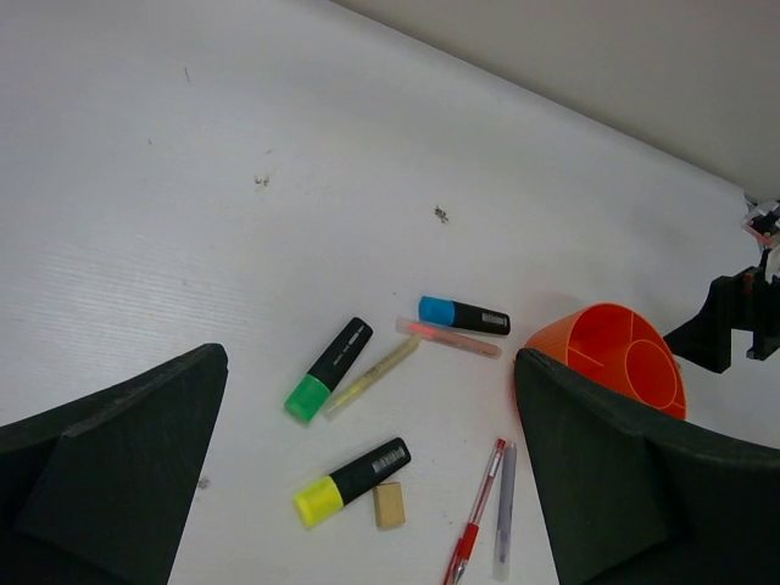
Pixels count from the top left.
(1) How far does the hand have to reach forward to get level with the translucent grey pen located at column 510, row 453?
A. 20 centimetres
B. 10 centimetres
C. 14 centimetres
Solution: B. 10 centimetres
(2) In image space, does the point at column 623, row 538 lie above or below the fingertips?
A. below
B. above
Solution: A. below
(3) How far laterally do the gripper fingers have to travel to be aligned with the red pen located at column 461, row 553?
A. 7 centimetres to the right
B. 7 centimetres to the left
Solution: A. 7 centimetres to the right
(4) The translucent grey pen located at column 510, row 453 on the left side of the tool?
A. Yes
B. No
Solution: B. No
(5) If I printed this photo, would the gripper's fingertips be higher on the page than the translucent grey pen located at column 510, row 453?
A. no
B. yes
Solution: B. yes
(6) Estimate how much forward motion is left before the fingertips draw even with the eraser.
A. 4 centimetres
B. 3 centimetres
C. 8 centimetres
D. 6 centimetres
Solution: A. 4 centimetres
